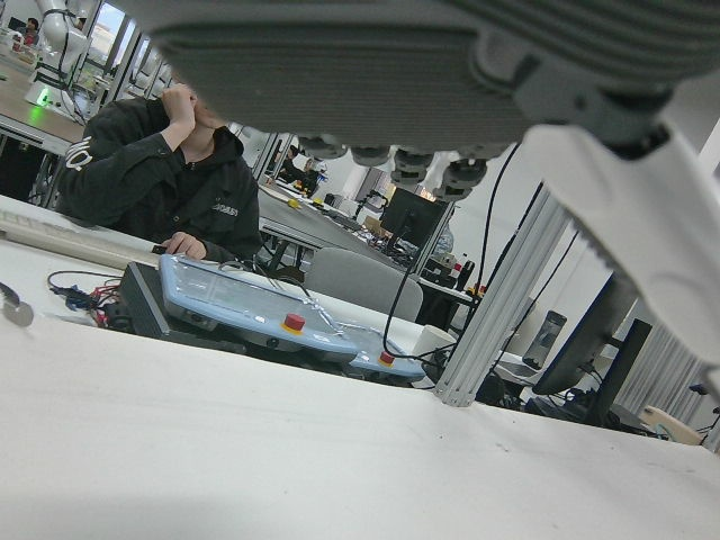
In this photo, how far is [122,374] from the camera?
18.39 inches

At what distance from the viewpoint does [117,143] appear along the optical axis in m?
1.143

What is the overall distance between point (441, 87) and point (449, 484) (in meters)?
0.551

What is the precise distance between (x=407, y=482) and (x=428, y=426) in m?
0.166

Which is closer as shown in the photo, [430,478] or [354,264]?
[430,478]

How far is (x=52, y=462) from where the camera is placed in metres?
0.334

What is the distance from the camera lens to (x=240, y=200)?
1.387 meters

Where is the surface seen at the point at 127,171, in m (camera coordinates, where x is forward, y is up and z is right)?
(1.074, 0.199, -0.484)

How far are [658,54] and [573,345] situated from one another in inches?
45.00

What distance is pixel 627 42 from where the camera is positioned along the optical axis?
0.066 metres

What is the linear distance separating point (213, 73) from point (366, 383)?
26.62 inches

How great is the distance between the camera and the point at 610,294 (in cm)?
109.8

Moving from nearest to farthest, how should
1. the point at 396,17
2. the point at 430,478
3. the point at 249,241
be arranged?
the point at 396,17
the point at 430,478
the point at 249,241

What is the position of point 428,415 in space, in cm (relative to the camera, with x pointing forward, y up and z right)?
(72.8, -20.7, 9.3)

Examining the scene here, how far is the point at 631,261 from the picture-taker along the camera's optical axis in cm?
8.8

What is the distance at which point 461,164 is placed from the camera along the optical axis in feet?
0.645

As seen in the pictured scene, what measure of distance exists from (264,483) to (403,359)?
2.297 feet

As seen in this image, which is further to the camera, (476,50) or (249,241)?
(249,241)

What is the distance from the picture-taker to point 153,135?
3.688ft

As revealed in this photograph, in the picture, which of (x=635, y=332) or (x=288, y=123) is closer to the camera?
(x=288, y=123)

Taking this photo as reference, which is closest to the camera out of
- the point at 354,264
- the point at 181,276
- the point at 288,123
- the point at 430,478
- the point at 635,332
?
the point at 288,123

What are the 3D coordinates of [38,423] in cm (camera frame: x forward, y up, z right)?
(36.2, -10.9, -22.5)

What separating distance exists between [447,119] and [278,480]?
1.309 feet
